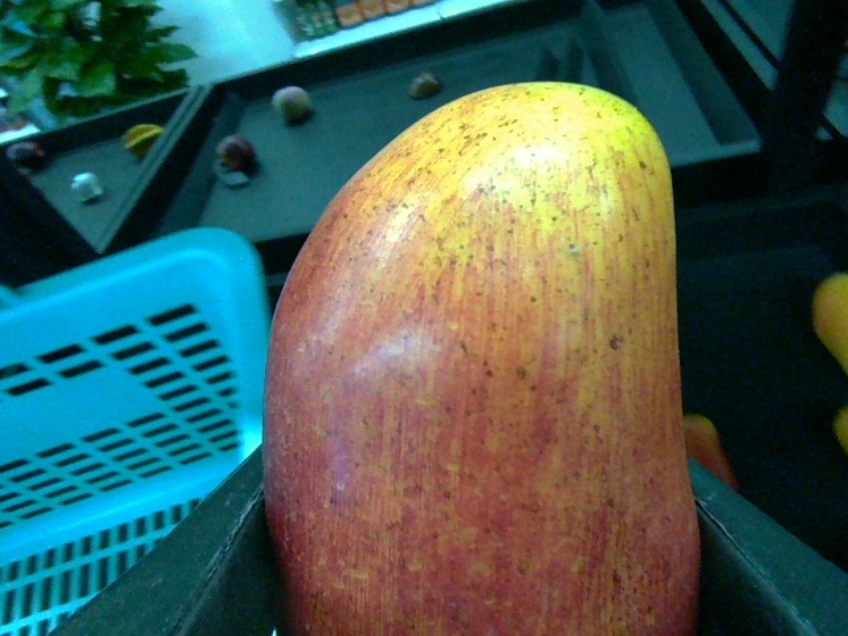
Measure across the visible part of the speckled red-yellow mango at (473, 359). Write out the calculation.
True size ~ 5.5 cm
Opposite edges: (268, 359), (679, 359)
Size in pixels = 679 - 268 = 411 px
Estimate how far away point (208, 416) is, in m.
0.33
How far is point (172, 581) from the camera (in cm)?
6.1
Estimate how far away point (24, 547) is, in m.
0.37
